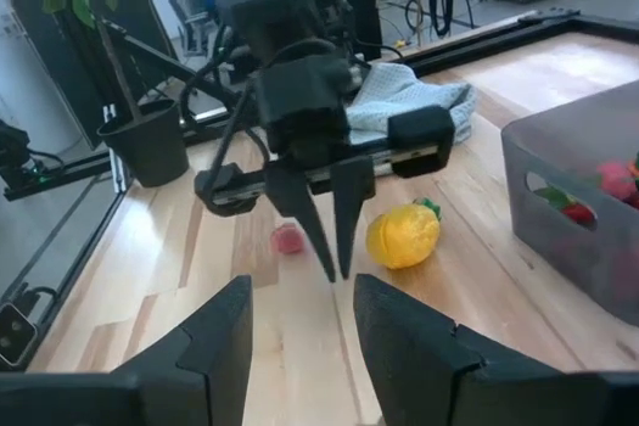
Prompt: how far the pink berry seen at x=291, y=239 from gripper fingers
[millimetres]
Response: 247

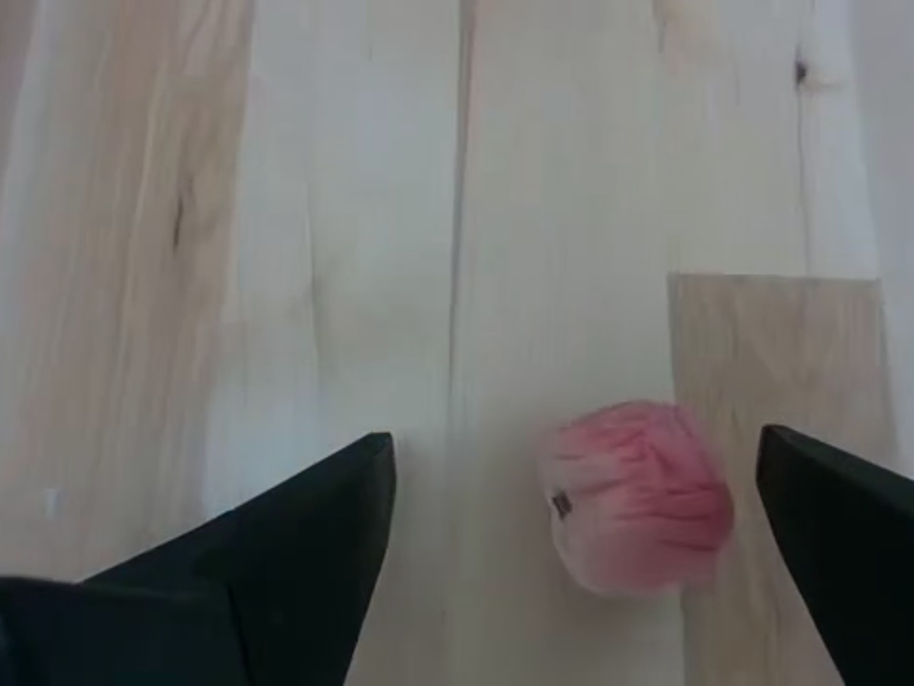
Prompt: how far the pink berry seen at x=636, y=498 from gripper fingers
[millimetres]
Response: 18

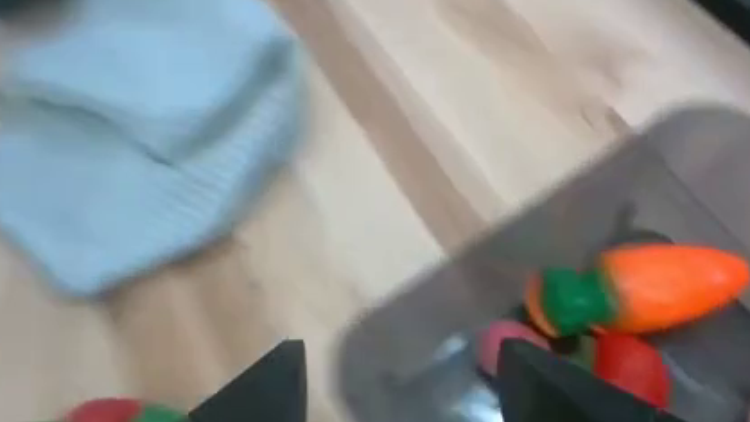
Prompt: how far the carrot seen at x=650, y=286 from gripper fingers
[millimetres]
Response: 182

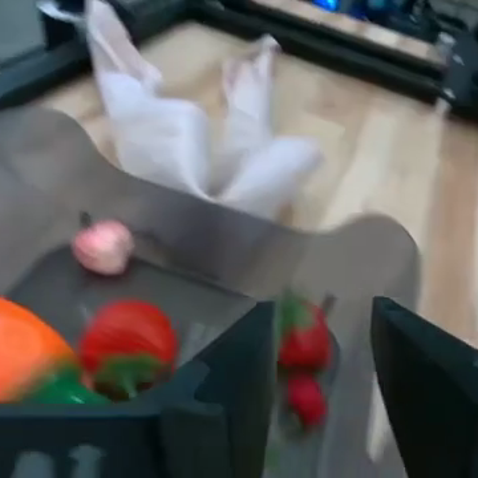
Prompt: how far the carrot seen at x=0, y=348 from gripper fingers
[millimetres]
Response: 132

